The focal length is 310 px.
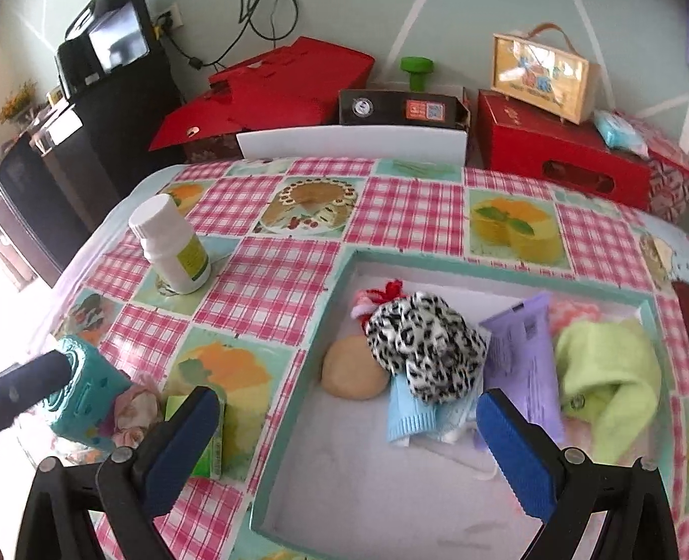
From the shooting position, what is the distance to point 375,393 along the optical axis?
20.2 centimetres

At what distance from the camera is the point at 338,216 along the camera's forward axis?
353 millimetres

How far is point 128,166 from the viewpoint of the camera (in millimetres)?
630

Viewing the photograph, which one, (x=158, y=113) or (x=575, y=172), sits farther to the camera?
(x=158, y=113)

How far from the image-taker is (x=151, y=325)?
0.290 metres

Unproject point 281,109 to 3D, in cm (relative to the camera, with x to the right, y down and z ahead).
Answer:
(-10.7, -29.5, 46.8)

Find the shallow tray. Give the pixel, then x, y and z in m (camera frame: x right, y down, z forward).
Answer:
[390,501], at (0.029, 0.140, 0.159)

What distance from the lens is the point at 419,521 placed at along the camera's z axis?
0.147m

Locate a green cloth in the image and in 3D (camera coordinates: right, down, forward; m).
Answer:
(606,371), at (0.145, 0.048, 0.119)

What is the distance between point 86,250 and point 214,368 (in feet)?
1.359

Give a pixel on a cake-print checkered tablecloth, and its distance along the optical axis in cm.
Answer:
(404, 215), 33.9 cm

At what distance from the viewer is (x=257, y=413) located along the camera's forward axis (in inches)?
8.47

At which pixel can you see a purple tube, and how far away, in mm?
[526, 340], 184 mm

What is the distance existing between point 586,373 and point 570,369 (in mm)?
18

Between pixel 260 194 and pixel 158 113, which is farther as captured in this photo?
pixel 158 113

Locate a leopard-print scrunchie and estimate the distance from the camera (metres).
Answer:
(428, 346), 0.172 metres

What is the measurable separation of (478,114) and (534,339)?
1.891 ft

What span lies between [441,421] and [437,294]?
0.387ft

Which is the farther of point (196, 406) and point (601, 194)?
point (601, 194)

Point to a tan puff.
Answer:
(352,375)

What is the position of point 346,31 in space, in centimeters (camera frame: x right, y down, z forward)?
(0.3, -59.3, 56.2)

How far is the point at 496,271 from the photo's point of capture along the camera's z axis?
23.8 centimetres

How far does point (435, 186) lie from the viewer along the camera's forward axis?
0.367 metres
